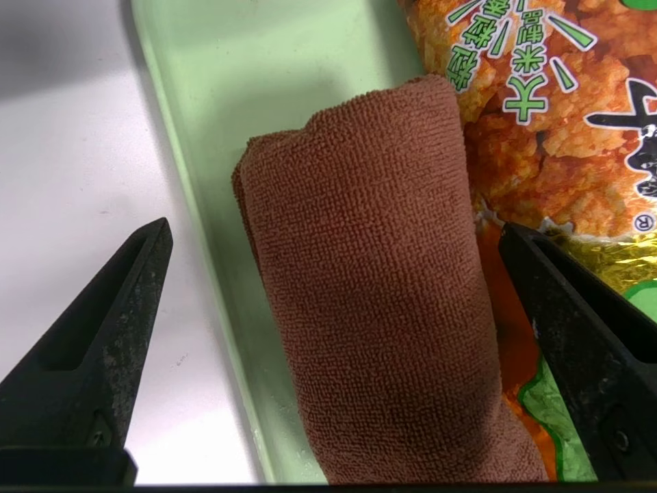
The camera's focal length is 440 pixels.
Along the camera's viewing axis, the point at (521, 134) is 13 cm out.
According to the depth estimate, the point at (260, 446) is 17 cm from the camera.
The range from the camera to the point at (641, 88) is 12 cm.
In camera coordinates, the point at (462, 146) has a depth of 11 cm.
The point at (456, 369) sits 11 cm from the camera.
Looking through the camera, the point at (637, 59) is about 12 cm away.
